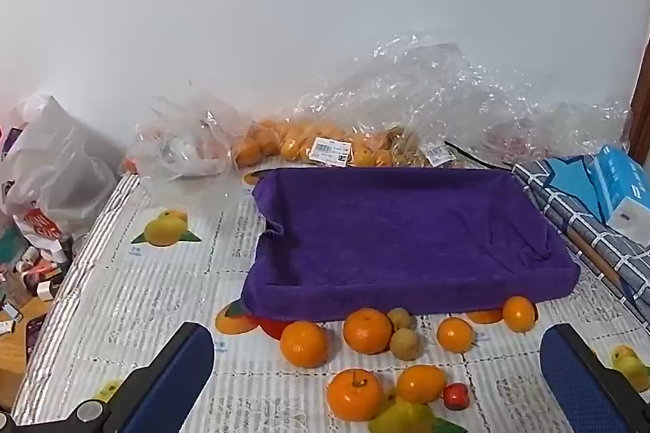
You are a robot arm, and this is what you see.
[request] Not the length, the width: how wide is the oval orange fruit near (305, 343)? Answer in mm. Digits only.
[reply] 40
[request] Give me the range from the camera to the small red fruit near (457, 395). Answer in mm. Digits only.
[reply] 285
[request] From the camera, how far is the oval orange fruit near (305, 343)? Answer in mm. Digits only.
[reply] 304
